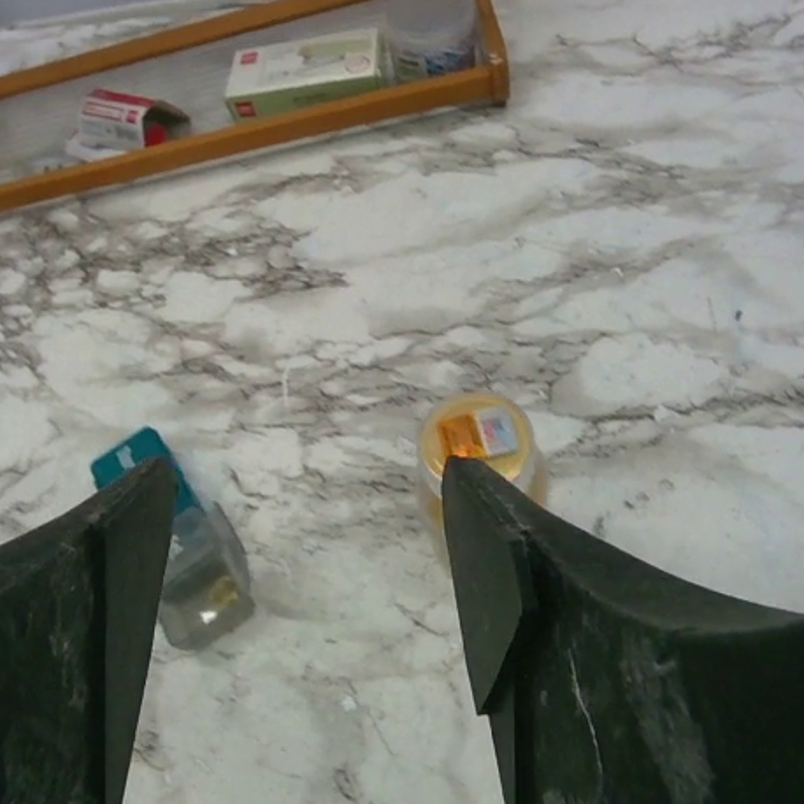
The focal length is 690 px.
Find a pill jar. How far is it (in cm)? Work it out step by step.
Location: (432, 14)
Opposite edges: (387, 38), (475, 20)
Apparent size = √((475 - 387)² + (38 - 20)²) = 90 px
Real size ≈ 5.8 cm
Depth = focal length × real size / apparent size = 690 × 5.8 / 90 = 44.5 cm
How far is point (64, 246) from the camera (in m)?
0.503
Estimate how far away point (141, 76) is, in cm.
60.7
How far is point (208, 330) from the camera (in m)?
0.423
